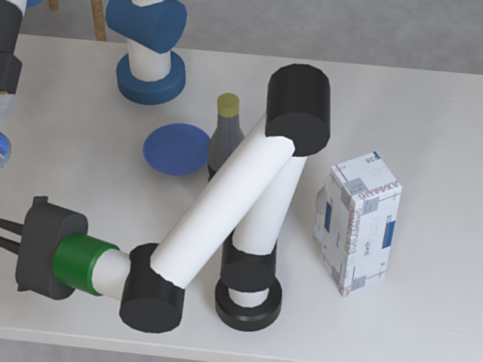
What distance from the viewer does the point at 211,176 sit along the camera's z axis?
1.454 metres

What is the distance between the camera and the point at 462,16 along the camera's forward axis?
9.811 feet

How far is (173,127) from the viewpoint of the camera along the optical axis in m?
1.624

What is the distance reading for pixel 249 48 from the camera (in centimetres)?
289.0

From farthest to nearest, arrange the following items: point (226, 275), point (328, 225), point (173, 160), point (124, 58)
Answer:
1. point (124, 58)
2. point (173, 160)
3. point (328, 225)
4. point (226, 275)

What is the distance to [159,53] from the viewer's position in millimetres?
1604

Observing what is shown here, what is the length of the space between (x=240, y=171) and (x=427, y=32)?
1950 mm

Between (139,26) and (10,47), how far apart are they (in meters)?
0.232

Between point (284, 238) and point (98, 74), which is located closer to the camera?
point (284, 238)

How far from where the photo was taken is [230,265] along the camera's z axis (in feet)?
4.235

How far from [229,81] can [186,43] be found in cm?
120.6

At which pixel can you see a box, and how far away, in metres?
[359, 222], 1.313 metres

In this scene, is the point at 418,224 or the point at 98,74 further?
the point at 98,74

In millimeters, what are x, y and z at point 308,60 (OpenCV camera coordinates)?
(116, -209, 1761)

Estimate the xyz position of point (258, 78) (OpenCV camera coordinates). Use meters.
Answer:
(0.029, -0.174, 1.730)

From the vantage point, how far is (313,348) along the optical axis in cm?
137.8

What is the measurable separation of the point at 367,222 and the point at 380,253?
88 mm

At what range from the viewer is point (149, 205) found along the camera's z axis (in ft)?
5.063
